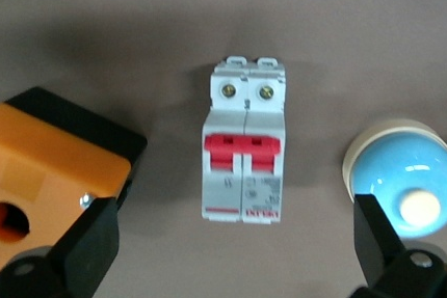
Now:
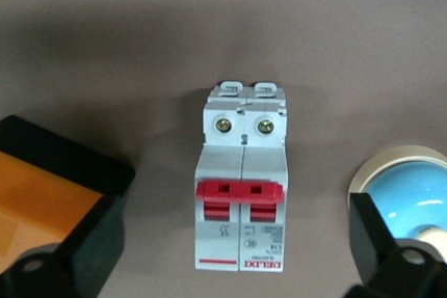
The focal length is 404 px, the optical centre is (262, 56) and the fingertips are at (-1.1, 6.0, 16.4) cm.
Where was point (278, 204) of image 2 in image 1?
[276, 155]
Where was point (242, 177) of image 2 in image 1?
[244, 132]
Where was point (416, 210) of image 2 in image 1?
[404, 175]
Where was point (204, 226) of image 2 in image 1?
[210, 178]
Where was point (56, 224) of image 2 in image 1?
[79, 175]
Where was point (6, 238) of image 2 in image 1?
[36, 186]
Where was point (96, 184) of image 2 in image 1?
[114, 147]
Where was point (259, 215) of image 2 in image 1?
[259, 167]
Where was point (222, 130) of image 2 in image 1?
[228, 95]
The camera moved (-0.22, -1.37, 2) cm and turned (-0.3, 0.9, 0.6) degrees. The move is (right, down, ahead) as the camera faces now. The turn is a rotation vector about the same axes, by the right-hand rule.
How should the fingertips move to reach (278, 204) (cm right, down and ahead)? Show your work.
In image 1: (276, 155)
Lens distortion: small
With the camera's turn undone = (276, 155) rotated by (0.3, -0.9, -0.6) degrees = (271, 153)
Parallax in y = 153 - 204 = -51 px
Pixels from centre = 153 - 56 = 97 px
Depth = (focal length * move down - pixels from centre * move ahead) / parallax = (404 * (-1.37) - 97 * 2) / (-51) = (-553.48 - 194) / (-51) = -747.48 / (-51) = 14.7 cm
Right of the camera = (x - centre x) * depth / focal length = (278 - 262) * 14.7 / 404 = 0.6 cm
Down from the camera = (y - centre y) * depth / focal length = (204 - 56) * 14.7 / 404 = 5.4 cm
Offset = (right, down, depth) - fingertips = (0.6, 5.4, 14.7) - (-1.1, 6.0, 16.4) = (1.7, -0.6, -1.7) cm
Between the fingers? yes
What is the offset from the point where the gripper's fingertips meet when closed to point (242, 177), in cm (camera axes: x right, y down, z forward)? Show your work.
In image 1: (244, 132)
Lens distortion: small
With the camera's turn undone = (244, 132) rotated by (0.3, -0.9, -0.6) degrees = (238, 130)
Parallax in y = 130 - 177 = -47 px
Pixels from centre = 130 - 56 = 74 px
Depth = (focal length * move down - pixels from centre * move ahead) / parallax = (404 * (-1.37) - 74 * 2) / (-47) = (-553.48 - 148) / (-47) = -701.48 / (-47) = 14.9 cm
Right of the camera = (x - centre x) * depth / focal length = (242 - 262) * 14.9 / 404 = -0.7 cm
Down from the camera = (y - centre y) * depth / focal length = (177 - 56) * 14.9 / 404 = 4.5 cm
Offset = (right, down, depth) - fingertips = (-0.7, 4.5, 14.9) - (-1.1, 6.0, 16.4) = (0.4, -1.5, -1.5) cm
Between the fingers? maybe
